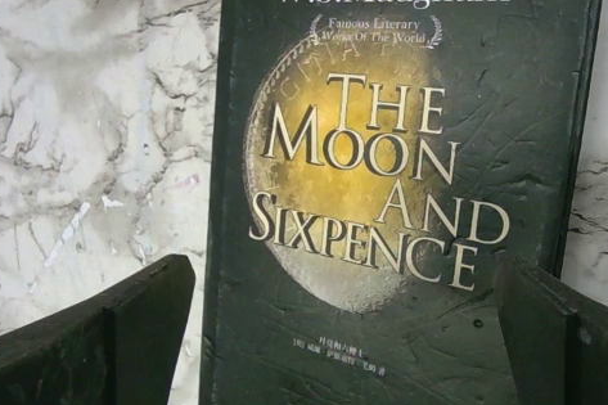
Q1. How far is it, along the gripper's heading, from the fingertips to the dark green book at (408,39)?
A1. 0.087 m

